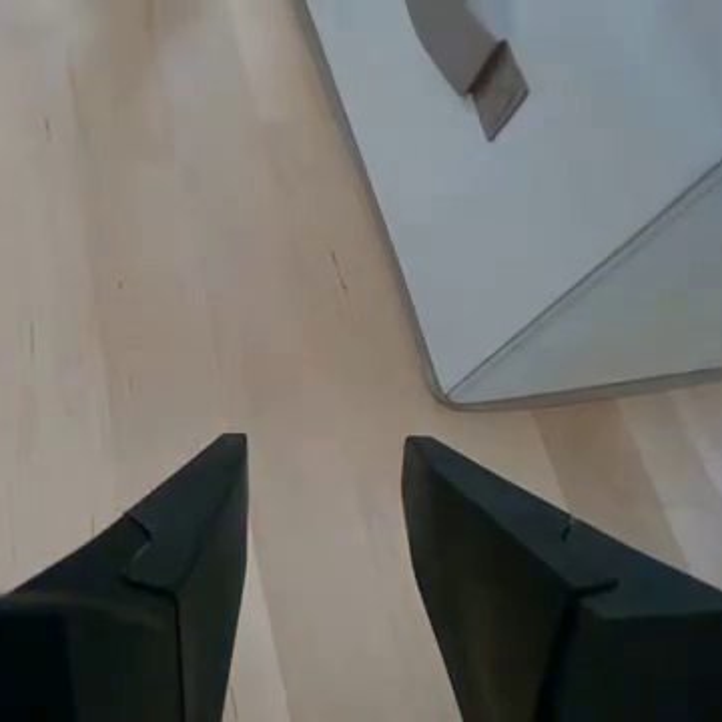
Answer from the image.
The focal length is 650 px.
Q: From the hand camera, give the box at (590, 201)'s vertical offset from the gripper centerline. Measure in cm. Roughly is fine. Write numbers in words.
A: Up: three centimetres
